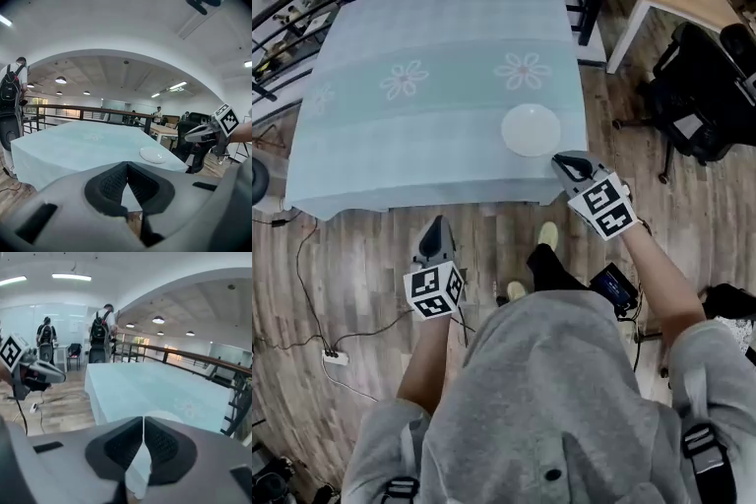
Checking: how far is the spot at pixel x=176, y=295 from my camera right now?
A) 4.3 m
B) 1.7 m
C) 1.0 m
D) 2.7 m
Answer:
D) 2.7 m
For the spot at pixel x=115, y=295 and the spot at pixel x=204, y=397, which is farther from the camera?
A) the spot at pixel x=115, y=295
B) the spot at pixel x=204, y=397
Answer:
A) the spot at pixel x=115, y=295
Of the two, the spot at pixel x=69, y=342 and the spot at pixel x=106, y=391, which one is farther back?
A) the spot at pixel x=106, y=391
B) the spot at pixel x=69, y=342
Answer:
B) the spot at pixel x=69, y=342
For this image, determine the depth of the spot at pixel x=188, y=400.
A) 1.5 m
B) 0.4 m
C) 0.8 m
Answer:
B) 0.4 m
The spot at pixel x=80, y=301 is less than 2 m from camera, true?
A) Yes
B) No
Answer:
B) No
